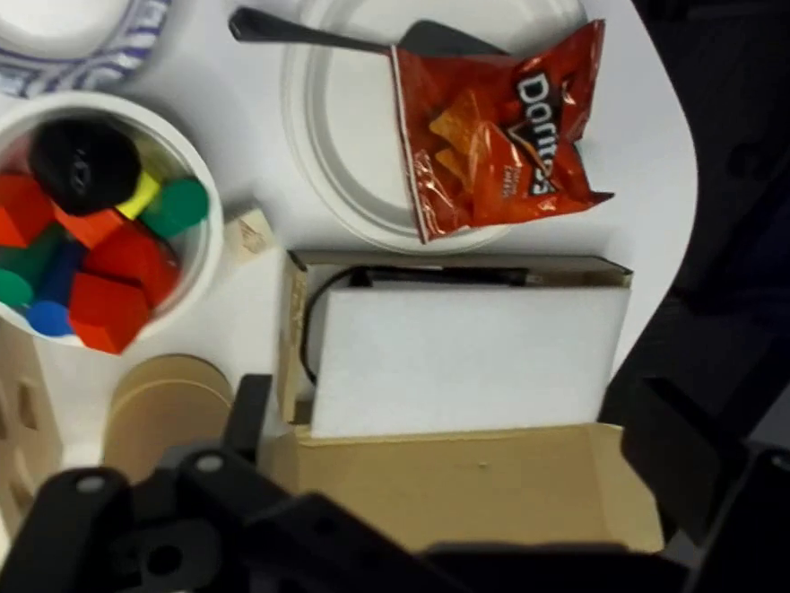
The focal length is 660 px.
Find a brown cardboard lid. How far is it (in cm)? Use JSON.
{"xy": [170, 406], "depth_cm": 42.7}
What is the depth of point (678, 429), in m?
0.14
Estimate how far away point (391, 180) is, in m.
0.48
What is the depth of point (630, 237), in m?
0.54
